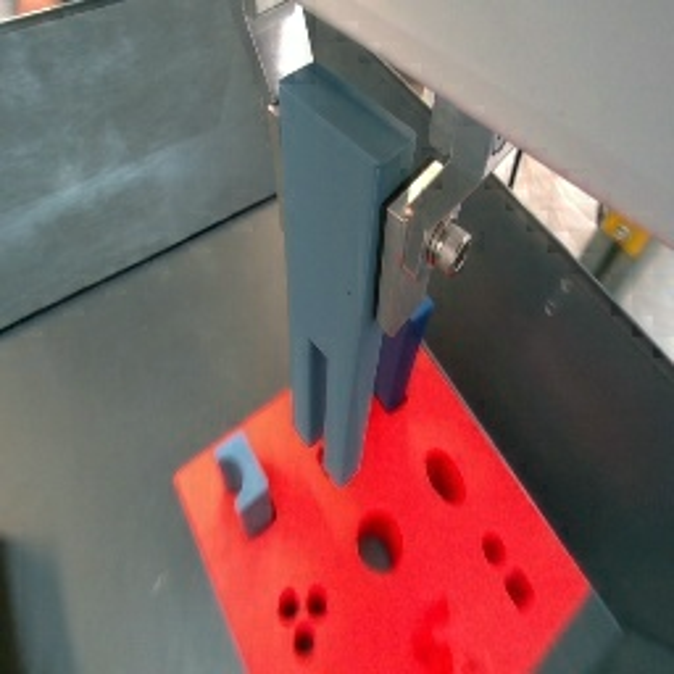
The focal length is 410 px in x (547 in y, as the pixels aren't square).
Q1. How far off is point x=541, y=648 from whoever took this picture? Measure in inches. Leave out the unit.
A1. 11

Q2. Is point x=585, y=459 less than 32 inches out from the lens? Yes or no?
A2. yes

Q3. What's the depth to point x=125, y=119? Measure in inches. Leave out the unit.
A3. 18

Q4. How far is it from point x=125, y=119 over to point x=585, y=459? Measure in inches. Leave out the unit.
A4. 21

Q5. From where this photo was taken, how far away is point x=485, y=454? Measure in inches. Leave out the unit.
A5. 14

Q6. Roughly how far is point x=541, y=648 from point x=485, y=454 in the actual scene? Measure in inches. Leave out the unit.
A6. 4

